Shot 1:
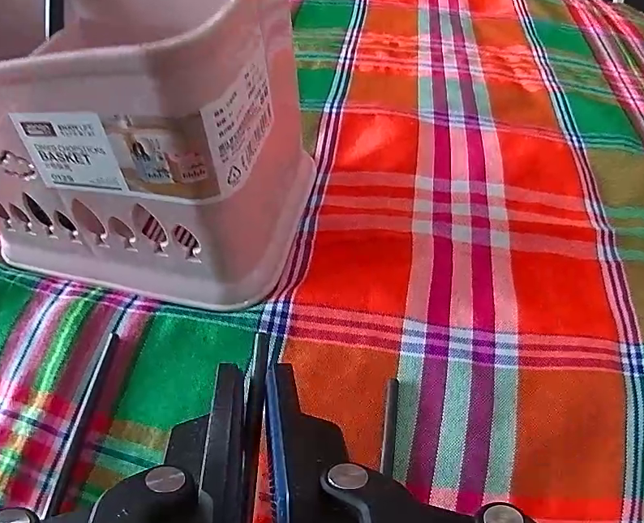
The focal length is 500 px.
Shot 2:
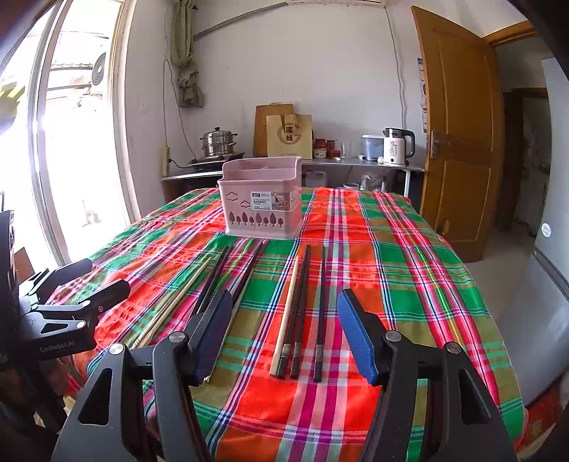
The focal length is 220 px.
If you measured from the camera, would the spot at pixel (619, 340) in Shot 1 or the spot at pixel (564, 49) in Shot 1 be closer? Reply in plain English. The spot at pixel (619, 340) in Shot 1.
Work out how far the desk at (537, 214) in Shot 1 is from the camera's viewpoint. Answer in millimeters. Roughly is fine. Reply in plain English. Its depth is about 211 mm.
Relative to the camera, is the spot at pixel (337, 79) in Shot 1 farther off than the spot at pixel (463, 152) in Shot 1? yes
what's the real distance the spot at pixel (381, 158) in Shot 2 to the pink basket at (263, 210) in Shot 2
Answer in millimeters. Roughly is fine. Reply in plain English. About 1189 mm apart.
